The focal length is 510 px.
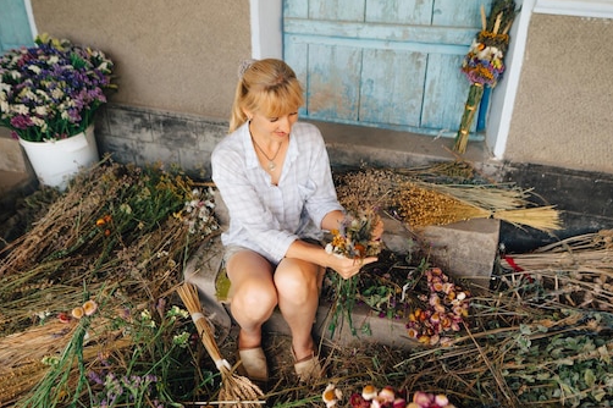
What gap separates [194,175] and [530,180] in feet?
7.16

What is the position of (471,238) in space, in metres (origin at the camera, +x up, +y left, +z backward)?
(-0.18, -0.85, -2.64)

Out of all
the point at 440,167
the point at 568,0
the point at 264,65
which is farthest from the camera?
the point at 440,167

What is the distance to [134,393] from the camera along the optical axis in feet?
7.15

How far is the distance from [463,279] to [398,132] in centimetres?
114

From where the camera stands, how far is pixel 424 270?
8.56 ft

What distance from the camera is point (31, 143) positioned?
3.39 metres

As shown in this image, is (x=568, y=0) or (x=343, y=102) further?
(x=343, y=102)

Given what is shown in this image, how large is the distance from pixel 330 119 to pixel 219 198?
3.25ft

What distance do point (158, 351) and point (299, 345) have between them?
0.69m

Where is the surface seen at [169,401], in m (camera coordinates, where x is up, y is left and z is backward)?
(-0.88, 0.61, -2.27)

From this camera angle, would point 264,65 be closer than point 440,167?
Yes

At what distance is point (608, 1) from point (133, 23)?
275cm

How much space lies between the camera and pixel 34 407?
216 cm

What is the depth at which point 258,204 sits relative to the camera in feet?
7.69

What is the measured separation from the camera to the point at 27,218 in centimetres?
349

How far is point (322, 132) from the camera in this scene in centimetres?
335

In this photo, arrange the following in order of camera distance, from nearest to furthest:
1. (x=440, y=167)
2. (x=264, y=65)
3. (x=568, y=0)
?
(x=264, y=65)
(x=568, y=0)
(x=440, y=167)

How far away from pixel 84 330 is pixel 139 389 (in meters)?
0.35

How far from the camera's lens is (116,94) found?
368 cm

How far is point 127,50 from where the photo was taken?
11.5 feet

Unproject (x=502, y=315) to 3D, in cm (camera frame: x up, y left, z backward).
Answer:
(-56, -98, -254)
